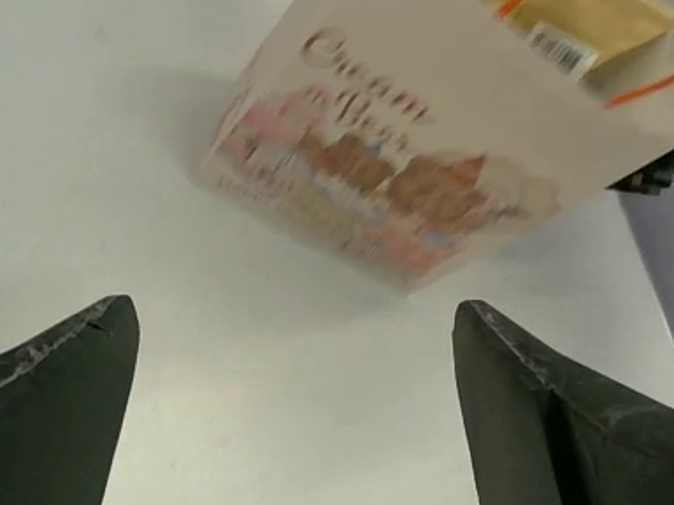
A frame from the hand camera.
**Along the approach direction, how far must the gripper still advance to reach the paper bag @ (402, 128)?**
Around 23 centimetres to go.

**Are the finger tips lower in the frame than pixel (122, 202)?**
Yes.

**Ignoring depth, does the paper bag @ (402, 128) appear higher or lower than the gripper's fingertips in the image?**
The paper bag @ (402, 128) is higher in the image.

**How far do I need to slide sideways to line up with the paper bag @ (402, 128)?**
Roughly 6 centimetres right for the paper bag @ (402, 128).

